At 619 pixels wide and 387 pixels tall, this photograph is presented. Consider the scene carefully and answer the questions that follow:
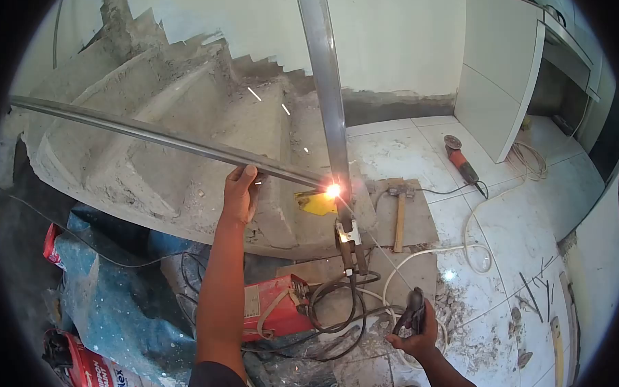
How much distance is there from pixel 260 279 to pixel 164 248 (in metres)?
0.549

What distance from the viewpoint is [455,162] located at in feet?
2.702

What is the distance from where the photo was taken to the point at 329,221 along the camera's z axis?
602 mm

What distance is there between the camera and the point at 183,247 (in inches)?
33.35

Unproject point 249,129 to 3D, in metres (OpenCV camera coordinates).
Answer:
(-0.195, -0.209, 0.647)

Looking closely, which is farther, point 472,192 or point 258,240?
point 472,192

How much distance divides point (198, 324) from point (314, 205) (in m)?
0.346

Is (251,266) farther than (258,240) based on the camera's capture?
Yes

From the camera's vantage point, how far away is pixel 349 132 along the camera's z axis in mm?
1107

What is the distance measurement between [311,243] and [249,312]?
276 mm

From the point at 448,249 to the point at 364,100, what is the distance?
840 mm

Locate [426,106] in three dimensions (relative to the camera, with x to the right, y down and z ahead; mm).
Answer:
(708, -535, 1060)

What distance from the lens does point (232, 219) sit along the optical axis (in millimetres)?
375

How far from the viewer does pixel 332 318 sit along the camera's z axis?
1.904ft

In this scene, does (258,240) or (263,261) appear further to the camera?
(263,261)

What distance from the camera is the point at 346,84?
0.954 m

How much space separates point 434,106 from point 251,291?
52.90 inches

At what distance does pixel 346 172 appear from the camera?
0.387 meters

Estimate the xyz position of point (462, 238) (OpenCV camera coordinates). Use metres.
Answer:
(0.587, 0.174, 0.636)

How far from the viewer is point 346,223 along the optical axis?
525mm

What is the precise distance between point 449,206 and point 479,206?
0.156 meters
